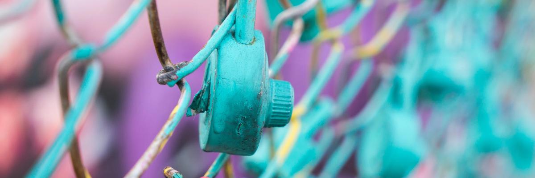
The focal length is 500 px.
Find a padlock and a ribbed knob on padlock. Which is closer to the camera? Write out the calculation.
Padlock: at (240, 96), depth ≈ 18.1 cm
Ribbed knob on padlock: at (280, 103), depth ≈ 20.6 cm
Comparison: 18.1 < 20.6
Closer to the camera: padlock
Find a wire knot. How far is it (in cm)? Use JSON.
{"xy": [170, 74], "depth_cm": 17.5}
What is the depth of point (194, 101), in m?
0.189
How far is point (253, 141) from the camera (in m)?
0.193
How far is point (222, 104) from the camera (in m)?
0.181
